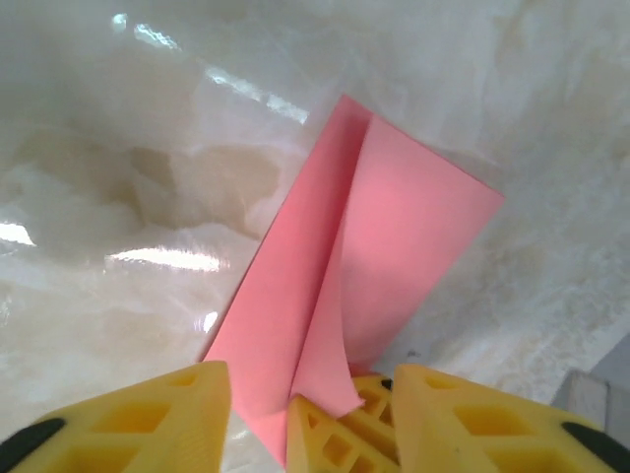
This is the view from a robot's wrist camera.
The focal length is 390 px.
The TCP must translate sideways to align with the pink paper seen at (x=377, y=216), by 2.3 cm right.
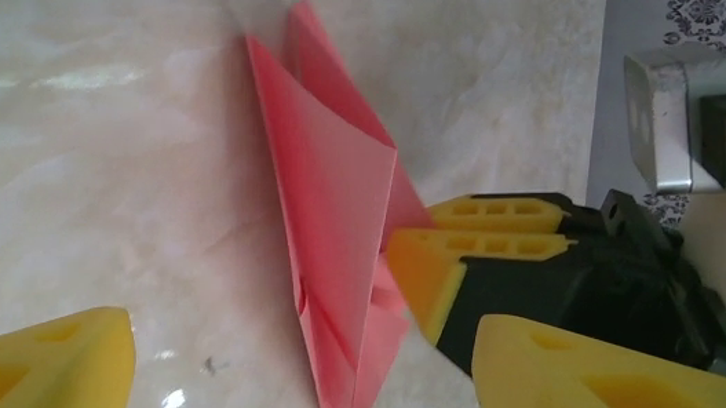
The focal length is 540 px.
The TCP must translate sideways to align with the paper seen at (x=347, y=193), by 1.3 cm right.
